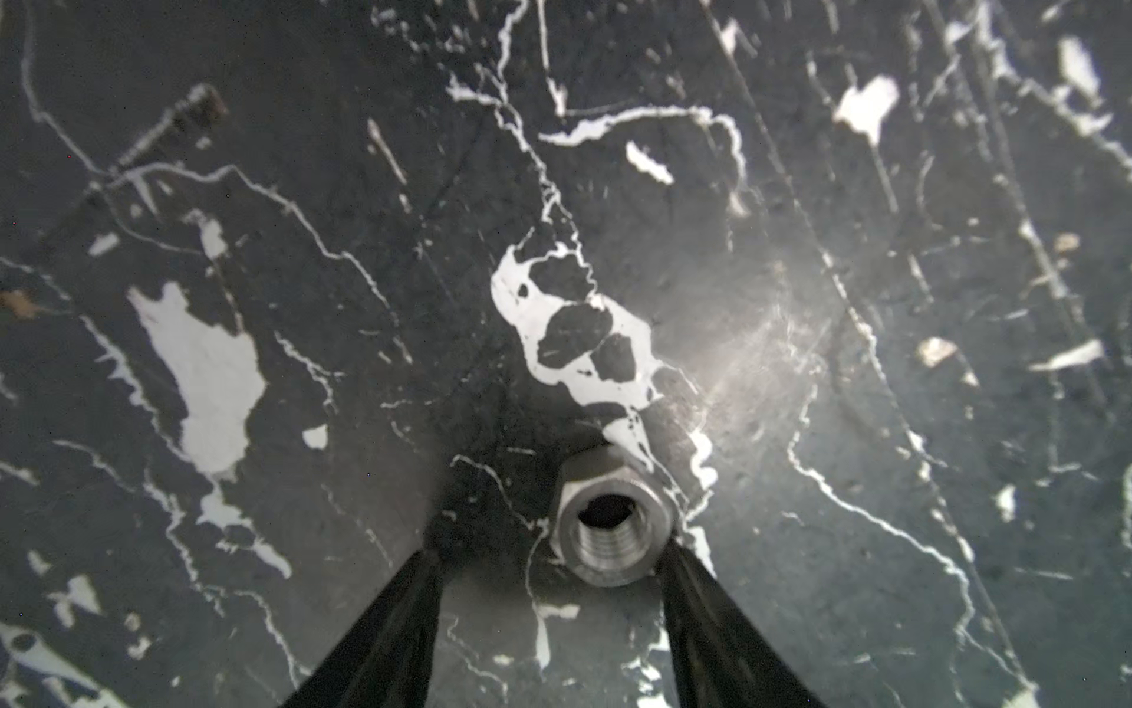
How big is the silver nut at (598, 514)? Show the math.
Real size ≈ 2.6 cm
Opposite edges: (553, 506), (672, 528)
Size in the image = √((672 - 553)² + (528 - 506)²) = 121 px
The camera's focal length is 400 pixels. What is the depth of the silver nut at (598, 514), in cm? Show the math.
Depth = focal length × real size / size in the image = 400 × 2.6 / 121 = 8.6 cm
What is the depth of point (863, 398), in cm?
8.7
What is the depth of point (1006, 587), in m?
0.097
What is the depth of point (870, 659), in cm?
10.1
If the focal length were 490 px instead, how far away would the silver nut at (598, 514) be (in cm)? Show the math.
Depth = focal length × real size / size in the image = 490 × 2.6 / 121 = 10.5 cm
